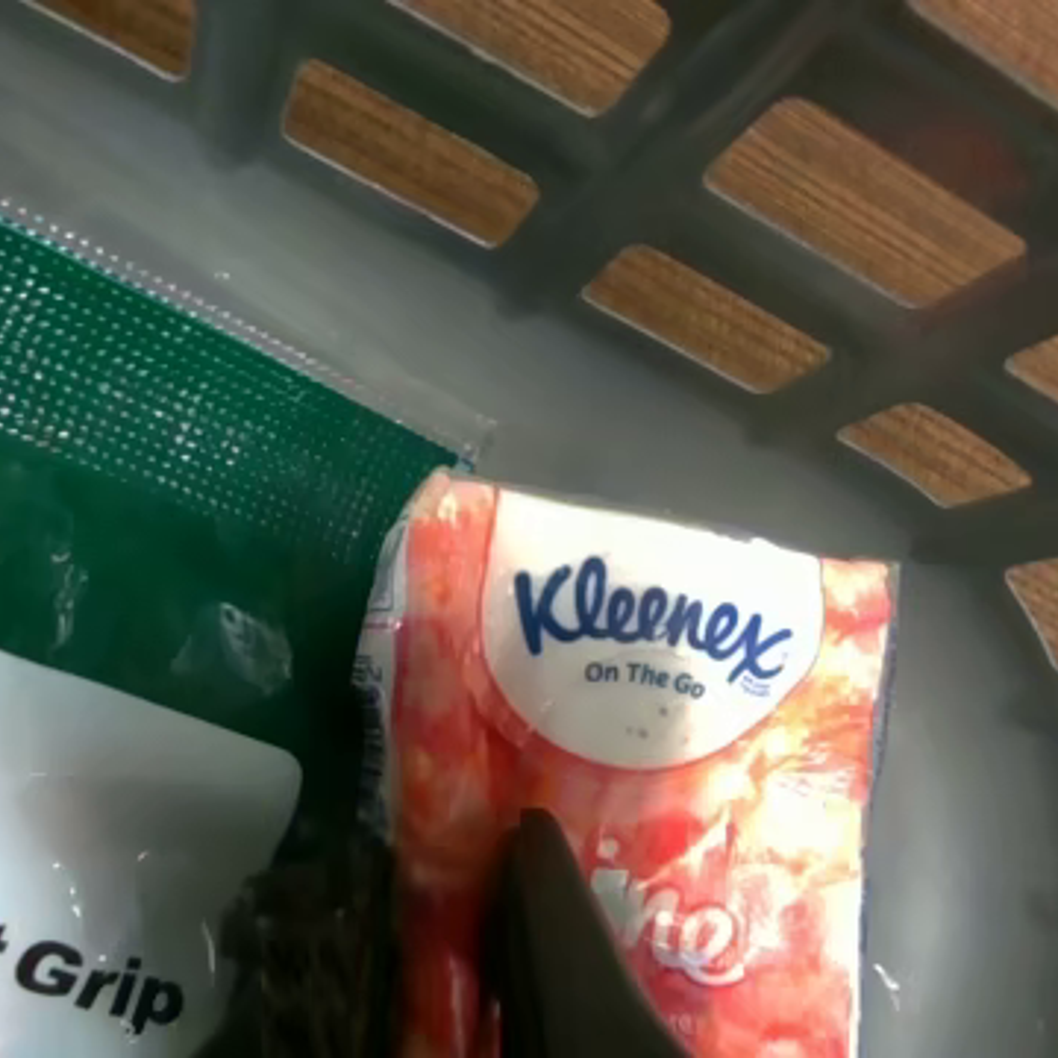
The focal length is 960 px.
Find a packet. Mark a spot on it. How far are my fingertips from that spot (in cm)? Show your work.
Where the fingertips would meet: pixel (441, 868), depth ≈ 9.5 cm
Packet: pixel (621, 662), depth ≈ 8.6 cm
Forward = object depth − fingertip depth = 8.6 − 9.5 = -0.9 cm
Right of the fingertips ≈ 1.6 cm
Down from the fingertips ≈ -2.2 cm
Total distance = √(forward² + right² + down²) = √((-0.9)² + 1.6² + (-2.2)²) = 2.9 cm
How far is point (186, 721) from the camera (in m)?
0.095
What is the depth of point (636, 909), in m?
0.084
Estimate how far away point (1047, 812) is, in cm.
11.9
